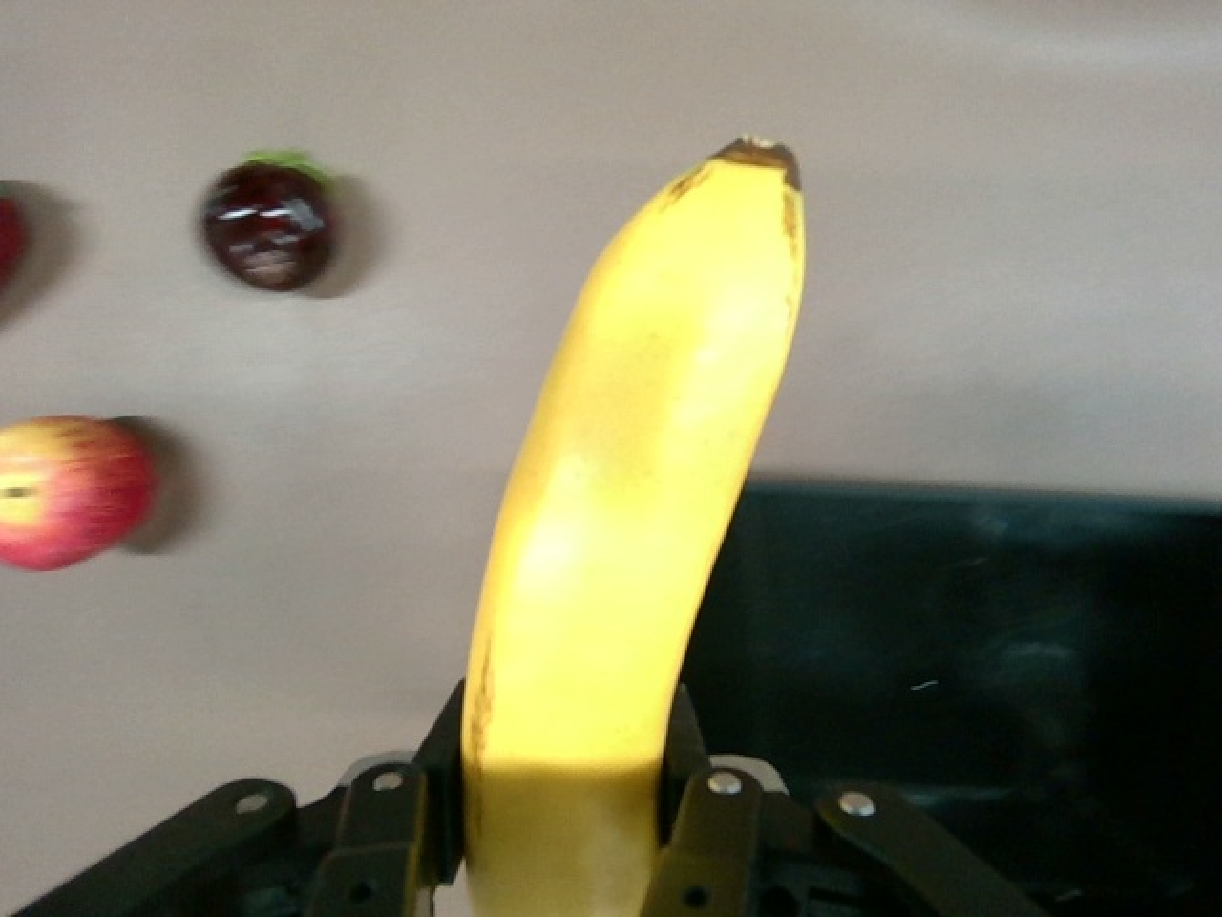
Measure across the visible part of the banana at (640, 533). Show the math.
Actual span: about 3.5 cm
Edge pixels: (504, 498), (716, 553)
Span in the image = sqrt((716 - 504)^2 + (553 - 498)^2) = 219 px
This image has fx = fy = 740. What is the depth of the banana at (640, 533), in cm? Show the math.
Distance from the camera = focal length * actual span / span in the image = 740 * 3.5 / 219 = 11.8 cm
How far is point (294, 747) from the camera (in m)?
0.413
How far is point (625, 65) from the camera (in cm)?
36.2
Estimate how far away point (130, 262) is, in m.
0.385
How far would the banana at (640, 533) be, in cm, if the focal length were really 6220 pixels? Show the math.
Distance from the camera = focal length * actual span / span in the image = 6220 * 3.5 / 219 = 99.4 cm
